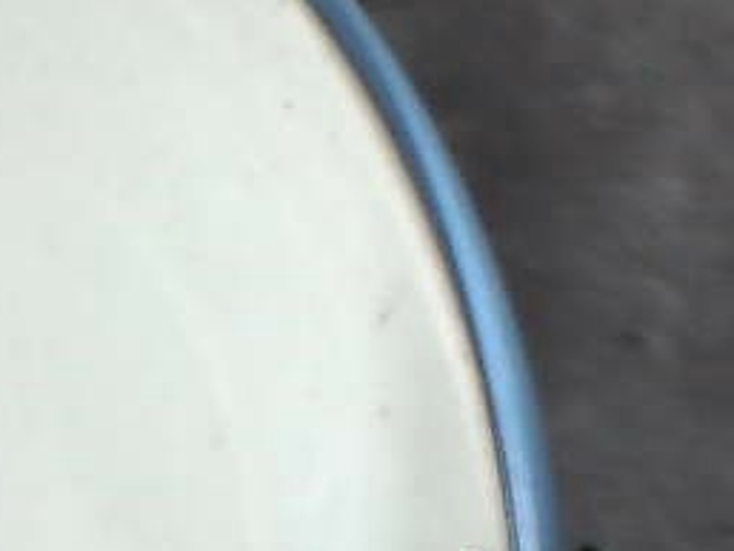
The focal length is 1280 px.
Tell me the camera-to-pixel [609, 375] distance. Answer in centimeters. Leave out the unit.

22.9

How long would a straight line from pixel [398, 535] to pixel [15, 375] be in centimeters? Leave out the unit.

5.3

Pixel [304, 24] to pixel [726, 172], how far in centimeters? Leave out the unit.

12.4

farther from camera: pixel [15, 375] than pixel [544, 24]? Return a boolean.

false

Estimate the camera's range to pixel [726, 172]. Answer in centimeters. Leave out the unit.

23.0

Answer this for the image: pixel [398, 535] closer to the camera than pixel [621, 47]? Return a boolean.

true

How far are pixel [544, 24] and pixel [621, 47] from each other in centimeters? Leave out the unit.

1.7

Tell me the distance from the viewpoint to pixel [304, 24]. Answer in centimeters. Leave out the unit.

12.8

